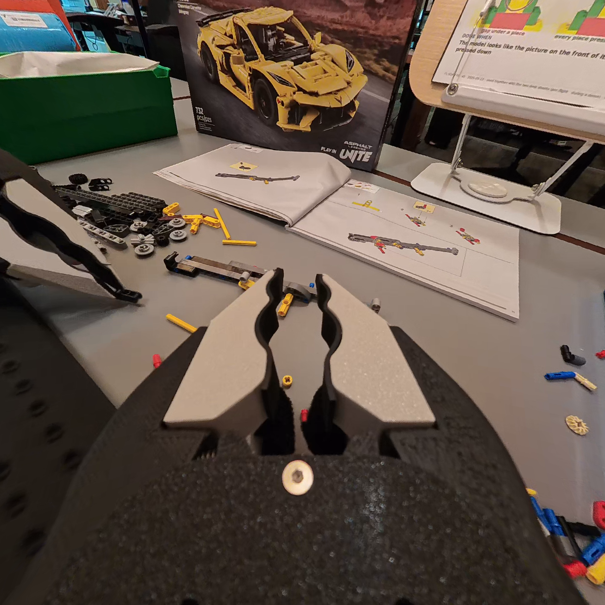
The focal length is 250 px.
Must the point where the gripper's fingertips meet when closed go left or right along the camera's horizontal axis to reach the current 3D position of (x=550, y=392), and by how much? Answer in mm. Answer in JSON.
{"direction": "right", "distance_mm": 199}

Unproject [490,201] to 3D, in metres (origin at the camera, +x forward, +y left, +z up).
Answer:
(0.417, -0.309, 0.166)

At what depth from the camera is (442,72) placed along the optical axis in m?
0.33

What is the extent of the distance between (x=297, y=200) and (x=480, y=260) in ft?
0.81

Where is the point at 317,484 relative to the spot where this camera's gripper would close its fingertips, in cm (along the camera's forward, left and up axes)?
(-10.3, -0.4, -5.0)

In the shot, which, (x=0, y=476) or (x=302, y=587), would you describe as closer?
(x=302, y=587)

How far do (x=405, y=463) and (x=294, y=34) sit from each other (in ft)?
1.80

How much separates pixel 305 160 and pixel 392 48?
0.18 m

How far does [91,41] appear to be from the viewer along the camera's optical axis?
3.20m

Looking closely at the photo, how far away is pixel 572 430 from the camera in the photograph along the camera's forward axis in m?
0.18

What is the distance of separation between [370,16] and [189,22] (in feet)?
0.99

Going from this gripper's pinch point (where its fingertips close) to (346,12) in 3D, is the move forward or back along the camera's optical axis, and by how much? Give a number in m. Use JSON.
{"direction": "forward", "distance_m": 0.195}

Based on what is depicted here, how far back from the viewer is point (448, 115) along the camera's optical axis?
2843 mm

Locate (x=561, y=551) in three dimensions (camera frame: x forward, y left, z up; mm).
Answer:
(138, -140, -135)

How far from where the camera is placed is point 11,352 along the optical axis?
17.2 cm

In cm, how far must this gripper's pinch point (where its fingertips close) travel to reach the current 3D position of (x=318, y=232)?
18.8

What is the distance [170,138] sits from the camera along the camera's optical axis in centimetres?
51.3

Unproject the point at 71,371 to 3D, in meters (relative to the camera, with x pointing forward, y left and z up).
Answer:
(0.174, 0.158, -0.047)

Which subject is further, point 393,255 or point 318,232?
point 318,232

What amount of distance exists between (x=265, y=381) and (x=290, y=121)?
52.3cm

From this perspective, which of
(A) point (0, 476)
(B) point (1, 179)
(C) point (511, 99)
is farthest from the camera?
(C) point (511, 99)

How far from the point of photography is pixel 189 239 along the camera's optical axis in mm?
301

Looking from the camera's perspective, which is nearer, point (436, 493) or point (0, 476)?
point (436, 493)

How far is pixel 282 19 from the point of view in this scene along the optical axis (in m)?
0.38

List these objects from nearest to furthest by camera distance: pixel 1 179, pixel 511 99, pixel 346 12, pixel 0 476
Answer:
pixel 0 476 < pixel 1 179 < pixel 511 99 < pixel 346 12

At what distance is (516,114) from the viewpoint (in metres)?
0.30

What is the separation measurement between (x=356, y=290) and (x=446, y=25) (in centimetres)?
36.8
